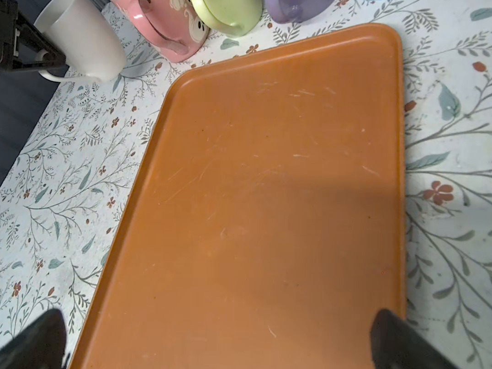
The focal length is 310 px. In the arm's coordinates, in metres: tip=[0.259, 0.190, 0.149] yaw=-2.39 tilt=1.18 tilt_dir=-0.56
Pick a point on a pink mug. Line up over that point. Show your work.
Pink mug: pixel (156, 6)
Where the gripper would land: (332, 359)
Error right in the picture ≈ -0.110 m
Error up in the picture ≈ 0.339 m
Picture right, in the arm's axes = (cos(yaw), sin(yaw)) = (cos(-2.39), sin(-2.39)) = (-0.731, -0.683)
Picture up, in the arm's axes = (-sin(yaw), cos(yaw)) = (0.683, -0.731)
Move = error right * picture right + error up * picture up = -0.110 * (-0.731, -0.683) + 0.339 * (0.683, -0.731) = (0.312, -0.173) m
Target = tip + move = (0.259, 0.190) + (0.312, -0.173) = (0.571, 0.017) m
Distance to move = sqrt(0.312^2 + (-0.173)^2) = 0.357 m
Lined up before moving (within 0.02 m)? 0.357 >= 0.02, so no
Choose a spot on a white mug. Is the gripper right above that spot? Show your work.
White mug: pixel (80, 30)
Where the gripper would land: (332, 359)
Error right in the picture ≈ -0.202 m
Error up in the picture ≈ 0.323 m
Picture right, in the arm's axes = (cos(yaw), sin(yaw)) = (cos(-2.39), sin(-2.39)) = (-0.731, -0.683)
Picture up, in the arm's axes = (-sin(yaw), cos(yaw)) = (0.683, -0.731)
Move = error right * picture right + error up * picture up = -0.202 * (-0.731, -0.683) + 0.323 * (0.683, -0.731) = (0.368, -0.098) m
Target = tip + move = (0.259, 0.190) + (0.368, -0.098) = (0.627, 0.092) m
Distance to move = sqrt(0.368^2 + (-0.098)^2) = 0.381 m
Lined up (within 0.02 m)? 0.381 >= 0.02, so no
